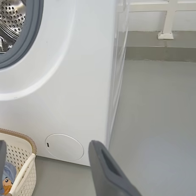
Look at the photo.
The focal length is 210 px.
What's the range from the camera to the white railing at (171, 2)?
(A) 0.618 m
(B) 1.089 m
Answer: (B)
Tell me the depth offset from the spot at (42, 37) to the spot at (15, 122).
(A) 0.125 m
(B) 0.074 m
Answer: (A)
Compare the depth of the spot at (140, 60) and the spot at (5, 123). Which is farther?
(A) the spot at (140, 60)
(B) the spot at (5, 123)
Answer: (A)
